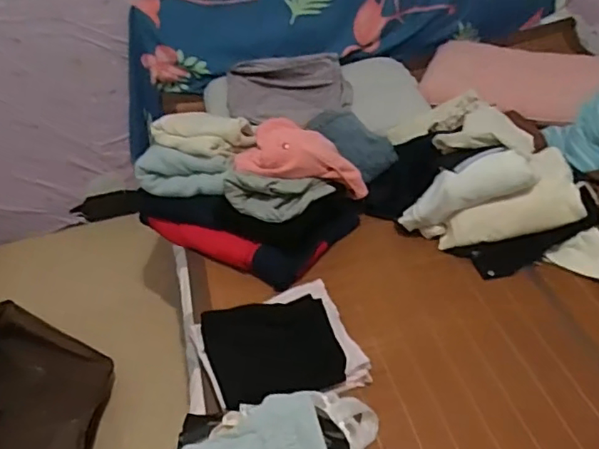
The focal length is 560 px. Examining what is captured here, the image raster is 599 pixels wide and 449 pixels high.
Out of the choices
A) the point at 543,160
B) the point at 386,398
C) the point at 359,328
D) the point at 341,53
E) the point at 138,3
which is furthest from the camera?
the point at 341,53

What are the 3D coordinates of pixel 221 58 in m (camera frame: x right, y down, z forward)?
(-0.257, -0.547, 1.831)

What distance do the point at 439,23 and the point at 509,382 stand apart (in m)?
1.366

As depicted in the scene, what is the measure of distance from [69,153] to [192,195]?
904 mm

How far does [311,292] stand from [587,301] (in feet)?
1.932

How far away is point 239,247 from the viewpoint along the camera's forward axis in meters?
1.310

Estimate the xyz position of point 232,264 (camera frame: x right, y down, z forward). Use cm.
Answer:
(-15.7, 9.3, 131.6)

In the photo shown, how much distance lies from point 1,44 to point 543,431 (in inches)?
70.53

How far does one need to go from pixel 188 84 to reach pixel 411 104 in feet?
2.403

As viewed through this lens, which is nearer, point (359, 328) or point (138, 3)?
point (359, 328)

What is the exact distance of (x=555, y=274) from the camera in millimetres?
1259

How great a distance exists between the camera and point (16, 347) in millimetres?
1474

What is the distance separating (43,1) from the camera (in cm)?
168.4

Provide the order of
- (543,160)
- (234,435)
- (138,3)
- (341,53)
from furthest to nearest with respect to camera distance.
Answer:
1. (341,53)
2. (138,3)
3. (543,160)
4. (234,435)

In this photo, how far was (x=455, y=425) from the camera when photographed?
0.997m

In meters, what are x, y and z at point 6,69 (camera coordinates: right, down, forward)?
(-0.921, -0.488, 1.755)

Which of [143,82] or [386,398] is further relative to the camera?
[143,82]

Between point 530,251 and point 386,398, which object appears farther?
point 530,251

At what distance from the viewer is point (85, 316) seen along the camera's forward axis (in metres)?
2.102

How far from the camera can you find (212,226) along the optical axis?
4.448 feet

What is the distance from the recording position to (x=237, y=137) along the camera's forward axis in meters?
1.411

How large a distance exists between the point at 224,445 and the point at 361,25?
1501 millimetres

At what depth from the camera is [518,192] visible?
4.096 ft
